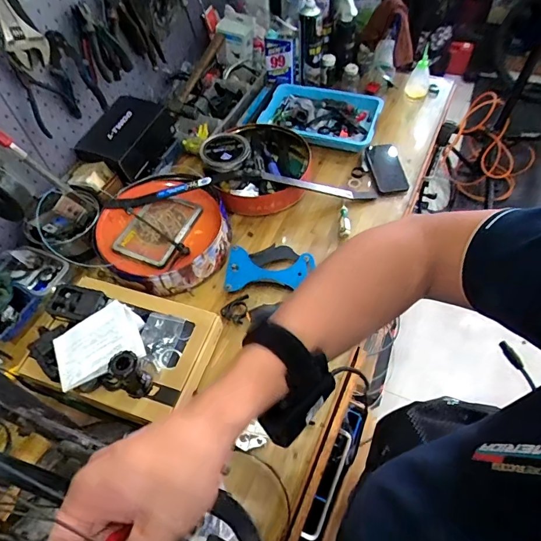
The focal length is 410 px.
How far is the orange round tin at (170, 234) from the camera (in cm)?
92.2
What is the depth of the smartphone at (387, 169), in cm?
110.3
